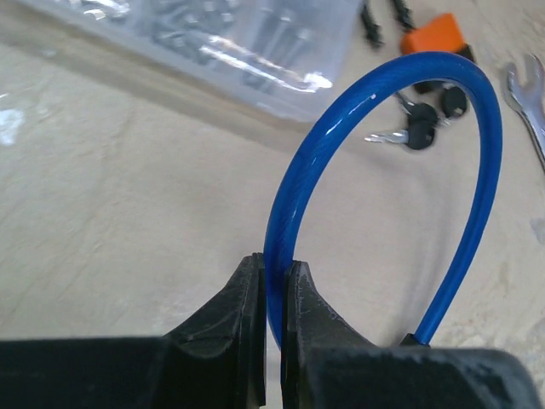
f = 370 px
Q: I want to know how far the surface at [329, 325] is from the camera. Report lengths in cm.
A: 8.0 cm
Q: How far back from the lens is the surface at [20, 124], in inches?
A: 7.5 in
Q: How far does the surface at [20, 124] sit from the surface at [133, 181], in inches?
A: 2.3 in
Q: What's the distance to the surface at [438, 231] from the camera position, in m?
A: 0.287 m
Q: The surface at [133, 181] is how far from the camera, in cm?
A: 21.0 cm
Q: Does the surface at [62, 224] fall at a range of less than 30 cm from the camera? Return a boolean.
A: True
